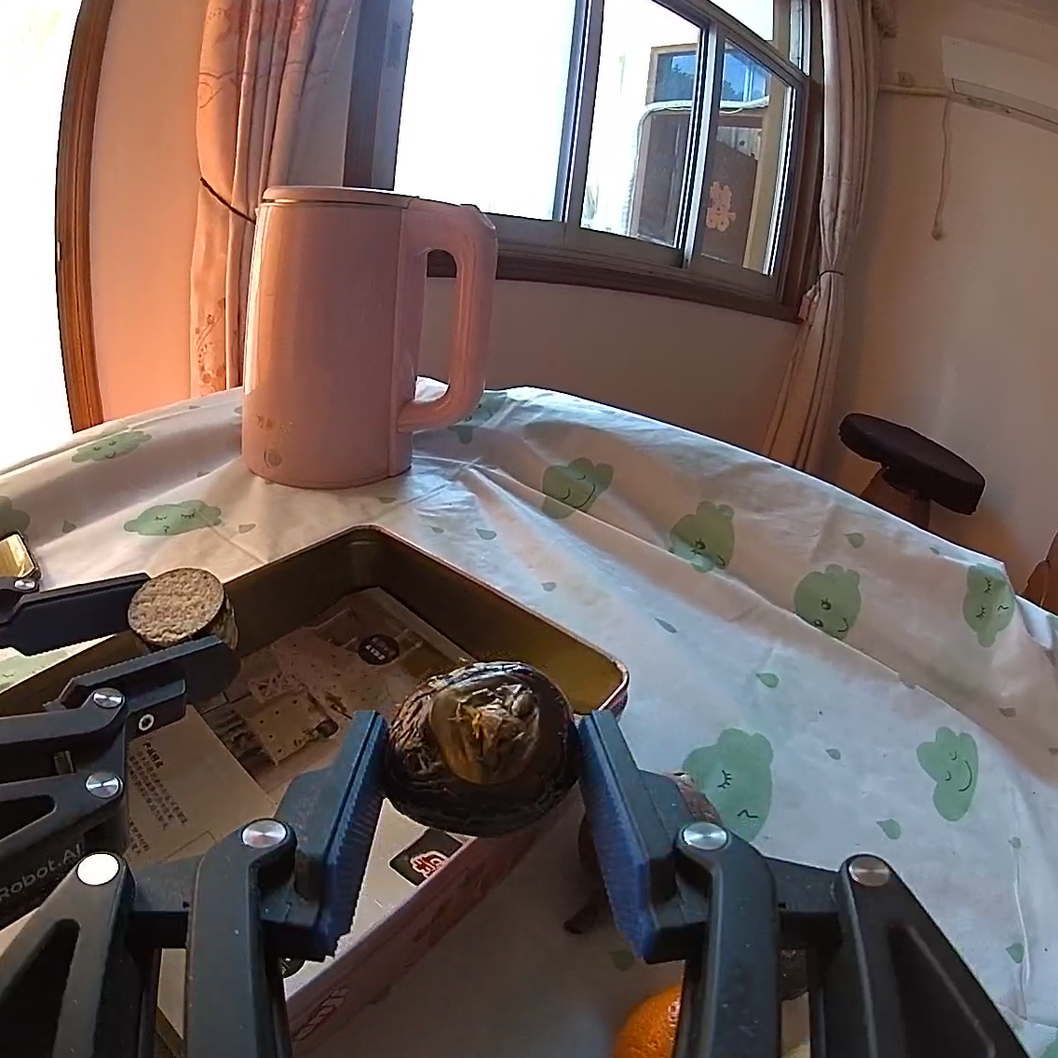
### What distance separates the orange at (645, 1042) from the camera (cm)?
10.7 centimetres

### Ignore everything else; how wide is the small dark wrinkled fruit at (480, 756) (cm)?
3.7 centimetres

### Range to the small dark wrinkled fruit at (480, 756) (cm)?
10.2 centimetres

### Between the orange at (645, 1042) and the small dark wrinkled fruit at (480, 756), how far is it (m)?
0.098 metres

